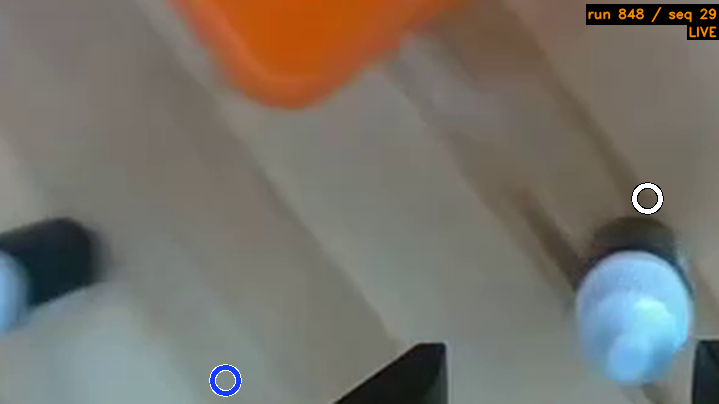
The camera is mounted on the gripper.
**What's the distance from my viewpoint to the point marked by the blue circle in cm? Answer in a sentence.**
The point marked by the blue circle is at a depth of 17.9 cm.

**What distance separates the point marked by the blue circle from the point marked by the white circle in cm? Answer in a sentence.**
The direct distance between the point marked by the blue circle and the point marked by the white circle works out to 9.8 cm.

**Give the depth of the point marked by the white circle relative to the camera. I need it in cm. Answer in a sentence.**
The camera is separated from the point marked by the white circle by 14.0 cm.

